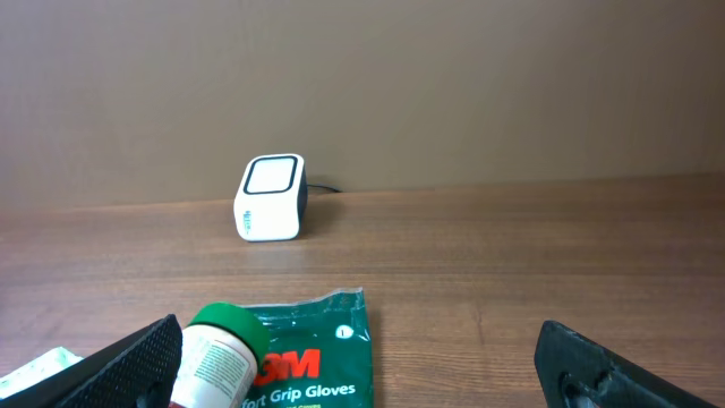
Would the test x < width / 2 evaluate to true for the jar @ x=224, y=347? Yes
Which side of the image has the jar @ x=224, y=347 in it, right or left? Left
